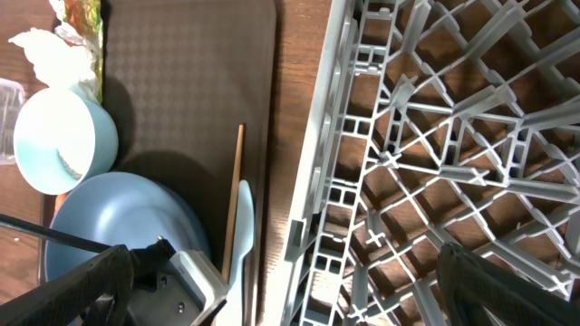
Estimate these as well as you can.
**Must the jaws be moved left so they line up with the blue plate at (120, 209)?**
yes

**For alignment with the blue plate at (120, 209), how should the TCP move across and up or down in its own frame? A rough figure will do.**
left: 20 cm and down: 12 cm

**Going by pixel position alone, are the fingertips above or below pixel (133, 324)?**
above

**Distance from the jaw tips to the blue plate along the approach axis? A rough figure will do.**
around 22 cm

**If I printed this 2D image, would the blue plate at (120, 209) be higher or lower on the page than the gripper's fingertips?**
higher

